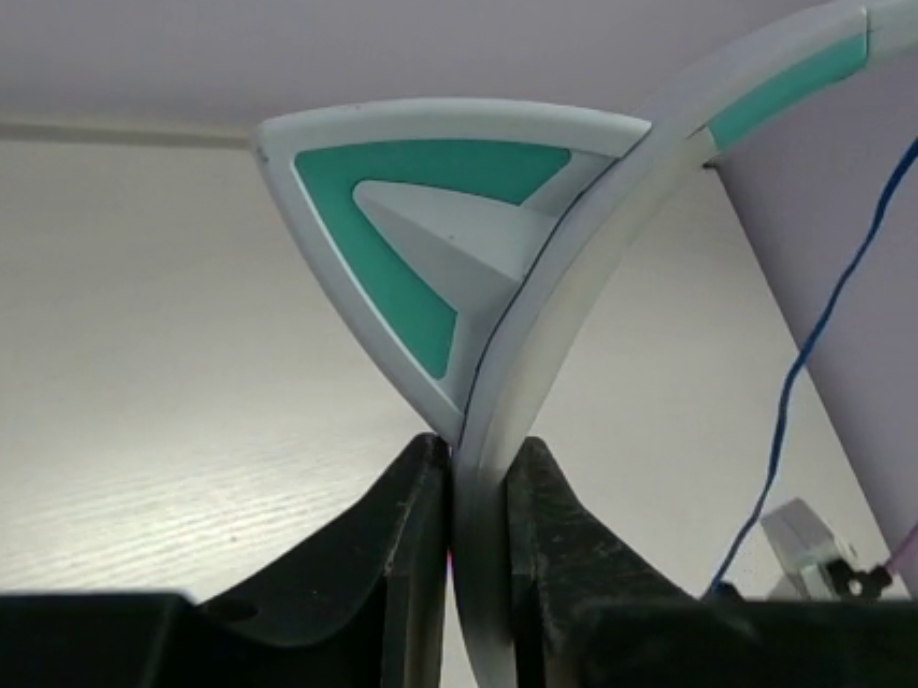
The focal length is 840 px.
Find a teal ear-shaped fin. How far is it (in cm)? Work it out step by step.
Pixel: (422, 205)
Edge pixels: (286, 118), (528, 269)
Size in the image = √((528 − 286)² + (269 − 118)²) = 285 px
True size ≈ 3.7 cm
Depth = focal length × true size / size in the image = 840 × 3.7 / 285 = 10.9 cm
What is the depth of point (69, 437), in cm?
47.9
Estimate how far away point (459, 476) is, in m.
0.122
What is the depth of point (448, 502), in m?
0.127
